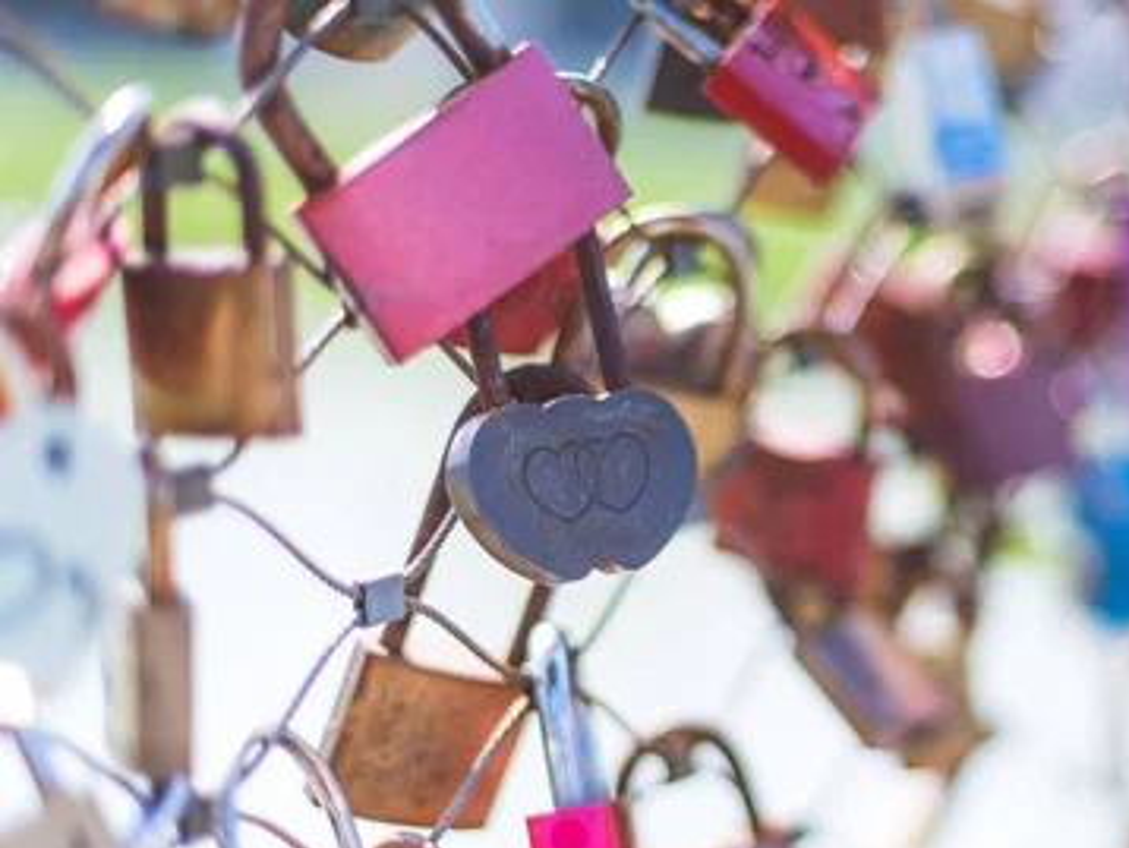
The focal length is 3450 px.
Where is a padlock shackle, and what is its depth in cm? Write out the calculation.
Pixel: (443, 505)
Endpoints: (402, 654), (537, 367)
Apparent span = sqrt((537 - 402)^2 + (654 - 367)^2) = 317 px
Physical span ≈ 5.2 cm
Distance from the camera = focal length * physical span / apparent span = 3450 * 5.2 / 317 = 56.6 cm
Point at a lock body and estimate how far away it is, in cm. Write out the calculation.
Pixel: (465, 203)
Endpoints: (351, 291), (581, 115)
Apparent span = sqrt((581 - 351)^2 + (291 - 115)^2) = 290 px
Physical span ≈ 4.6 cm
Distance from the camera = focal length * physical span / apparent span = 3450 * 4.6 / 290 = 54.7 cm
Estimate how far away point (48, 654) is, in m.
0.477
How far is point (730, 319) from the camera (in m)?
0.655
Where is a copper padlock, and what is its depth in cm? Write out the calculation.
Pixel: (424, 704)
Endpoints: (389, 821), (537, 367)
Apparent span = sqrt((537 - 389)^2 + (821 - 367)^2) = 478 px
Physical span ≈ 8.2 cm
Distance from the camera = focal length * physical span / apparent span = 3450 * 8.2 / 478 = 59.2 cm
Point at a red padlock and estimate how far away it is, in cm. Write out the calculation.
Pixel: (805, 493)
Endpoints: (789, 581), (834, 335)
Apparent span = sqrt((834 - 789)^2 + (581 - 335)^2) = 250 px
Physical span ≈ 5.0 cm
Distance from the camera = focal length * physical span / apparent span = 3450 * 5.0 / 250 = 69.0 cm
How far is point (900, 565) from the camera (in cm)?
78.7
